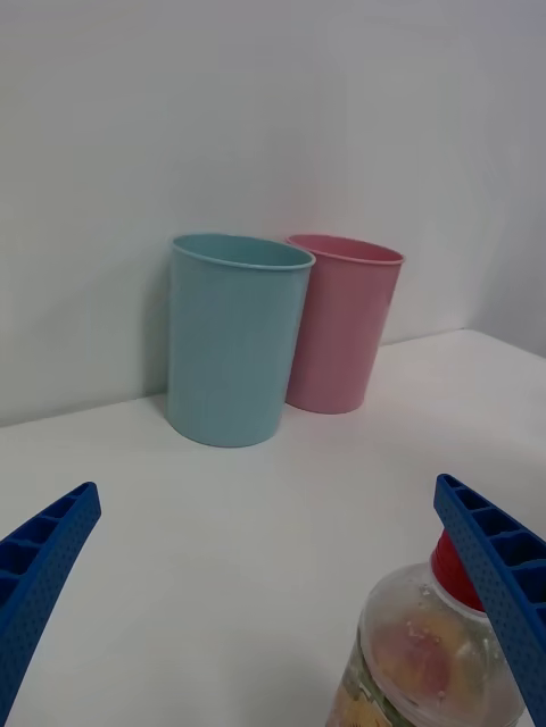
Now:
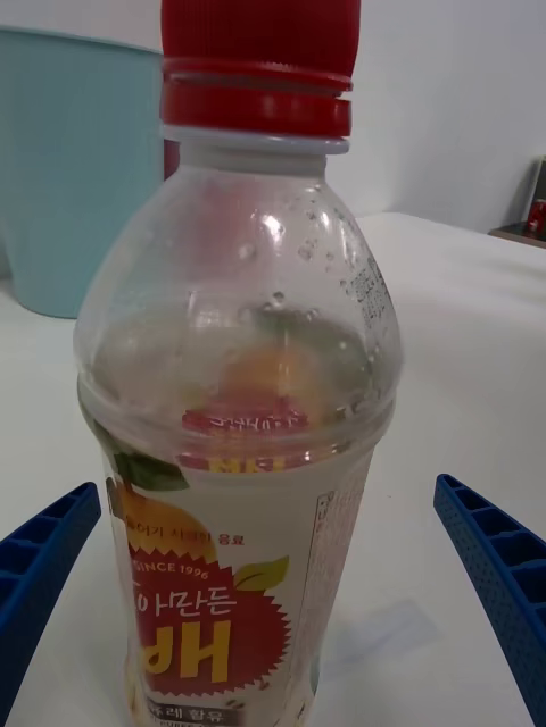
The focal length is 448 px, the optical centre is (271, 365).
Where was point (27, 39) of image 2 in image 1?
[231, 270]
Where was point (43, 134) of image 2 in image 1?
[225, 324]
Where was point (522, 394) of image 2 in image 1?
out of view
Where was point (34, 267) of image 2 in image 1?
[193, 406]
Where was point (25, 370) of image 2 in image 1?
[188, 498]
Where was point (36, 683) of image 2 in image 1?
out of view
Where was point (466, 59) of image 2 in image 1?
out of view
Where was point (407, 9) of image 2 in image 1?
[499, 173]
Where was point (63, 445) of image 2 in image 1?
[229, 579]
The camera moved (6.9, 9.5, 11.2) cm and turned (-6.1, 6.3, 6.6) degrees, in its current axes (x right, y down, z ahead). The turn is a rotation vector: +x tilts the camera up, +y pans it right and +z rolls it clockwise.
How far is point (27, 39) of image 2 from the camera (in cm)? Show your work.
Match in image 1: (231, 270)
Lens distortion: small
Corrected for the turn = (231, 270) rotated by (6.1, -6.3, -6.6) degrees = (165, 225)
Shift in y = 225 - 39 = 186 px
Pixels from centre = 225 - 365 = -140 px
Depth = (focal length * move down - pixels from centre * move ahead) / shift = (448 * 9.5 - (-140) * 11.2) / 186 = (4256 - (-1568)) / 186 = 5824 / 186 = 31.3 cm
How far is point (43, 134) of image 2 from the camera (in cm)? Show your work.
Match in image 1: (225, 324)
Lens distortion: small
Corrected for the turn = (225, 324) rotated by (6.1, -6.3, -6.6) degrees = (166, 283)
Shift in y = 283 - 134 = 149 px
Pixels from centre = 283 - 365 = -82 px
Depth = (focal length * move down - pixels from centre * move ahead) / shift = (448 * 9.5 - (-82) * 11.2) / 149 = (4256 - (-918.4)) / 149 = 5174.4 / 149 = 34.7 cm
